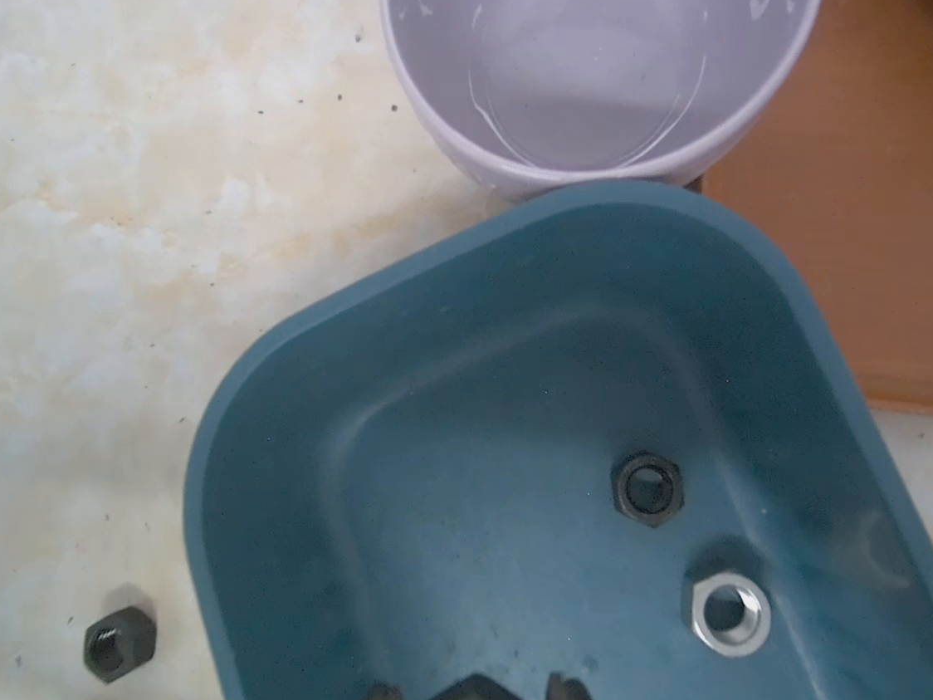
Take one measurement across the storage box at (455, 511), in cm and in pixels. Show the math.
True size ≈ 17.1 cm
Edge pixels: (185, 511), (916, 511)
Apparent size = 916 - 185 = 731 px
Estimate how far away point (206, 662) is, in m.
0.206
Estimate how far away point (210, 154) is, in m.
0.228
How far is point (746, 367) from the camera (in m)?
0.158
